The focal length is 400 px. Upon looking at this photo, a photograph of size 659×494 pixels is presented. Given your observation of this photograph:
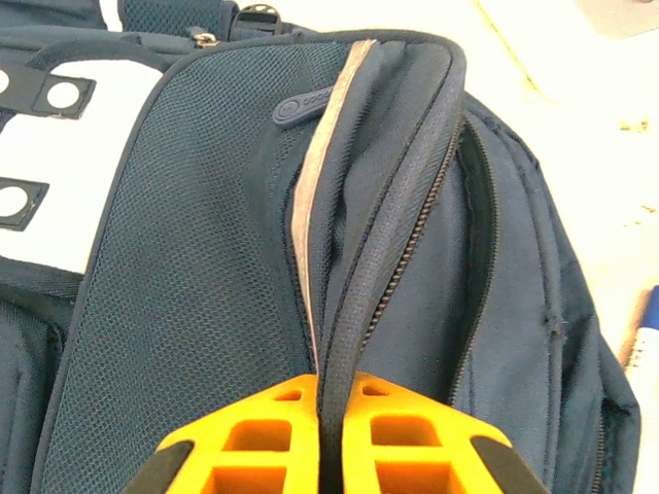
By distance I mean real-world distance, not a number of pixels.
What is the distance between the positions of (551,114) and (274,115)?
10.24 inches

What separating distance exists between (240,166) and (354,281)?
0.313ft

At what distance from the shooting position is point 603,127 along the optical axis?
31.2cm

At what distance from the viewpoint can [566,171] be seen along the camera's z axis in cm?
29.7

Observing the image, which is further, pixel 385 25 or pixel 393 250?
pixel 385 25

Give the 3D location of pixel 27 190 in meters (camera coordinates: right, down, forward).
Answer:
(-0.124, -0.022, 0.166)

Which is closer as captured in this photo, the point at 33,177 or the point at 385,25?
the point at 33,177

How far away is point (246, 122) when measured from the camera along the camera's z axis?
6.29 inches

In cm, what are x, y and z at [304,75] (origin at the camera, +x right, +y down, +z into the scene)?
(-0.9, -6.8, 16.2)

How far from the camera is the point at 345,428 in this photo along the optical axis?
0.067m

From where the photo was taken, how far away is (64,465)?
0.408 feet

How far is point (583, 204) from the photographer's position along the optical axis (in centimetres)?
28.8

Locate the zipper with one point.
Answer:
(392, 268)

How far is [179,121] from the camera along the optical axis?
16.0 cm

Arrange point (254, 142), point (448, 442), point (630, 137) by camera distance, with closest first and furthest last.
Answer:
point (448, 442) → point (254, 142) → point (630, 137)

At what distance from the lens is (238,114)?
0.161 metres

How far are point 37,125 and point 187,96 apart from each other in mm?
71

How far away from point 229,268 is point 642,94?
1.212 ft
